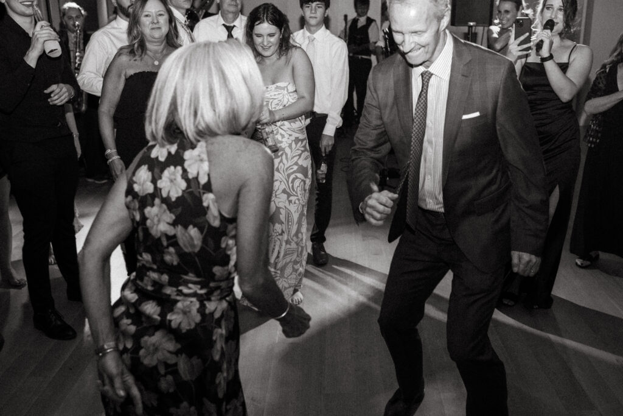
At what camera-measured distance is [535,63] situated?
3.18 metres

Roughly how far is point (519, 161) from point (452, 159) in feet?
0.64

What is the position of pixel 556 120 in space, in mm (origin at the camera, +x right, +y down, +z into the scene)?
(1233, -441, 3219)

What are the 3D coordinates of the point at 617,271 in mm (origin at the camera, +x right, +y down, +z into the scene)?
(1940, 405, 4055)

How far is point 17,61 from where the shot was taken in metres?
2.92

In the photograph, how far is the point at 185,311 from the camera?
57.3 inches

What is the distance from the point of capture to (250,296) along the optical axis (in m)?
1.46

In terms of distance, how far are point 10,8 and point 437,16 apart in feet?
6.65

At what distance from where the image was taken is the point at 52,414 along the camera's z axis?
8.28 feet

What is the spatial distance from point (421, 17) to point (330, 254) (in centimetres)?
273

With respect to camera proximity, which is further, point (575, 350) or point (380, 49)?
point (380, 49)

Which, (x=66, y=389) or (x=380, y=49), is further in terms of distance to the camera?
(x=380, y=49)

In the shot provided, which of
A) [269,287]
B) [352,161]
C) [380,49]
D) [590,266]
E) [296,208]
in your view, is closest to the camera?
[269,287]

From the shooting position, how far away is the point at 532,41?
10.3ft

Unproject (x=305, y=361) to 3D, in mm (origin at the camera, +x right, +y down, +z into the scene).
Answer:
(-29, 706, 2941)

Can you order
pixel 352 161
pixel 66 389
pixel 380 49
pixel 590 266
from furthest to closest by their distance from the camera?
pixel 380 49 > pixel 590 266 > pixel 66 389 > pixel 352 161

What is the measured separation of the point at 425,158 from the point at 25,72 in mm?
1851

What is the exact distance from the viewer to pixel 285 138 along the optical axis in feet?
11.1

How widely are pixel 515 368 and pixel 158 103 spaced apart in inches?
83.1

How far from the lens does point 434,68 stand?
1.97 m

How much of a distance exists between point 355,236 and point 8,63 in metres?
2.70

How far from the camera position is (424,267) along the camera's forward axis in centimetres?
216

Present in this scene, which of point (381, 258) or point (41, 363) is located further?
point (381, 258)
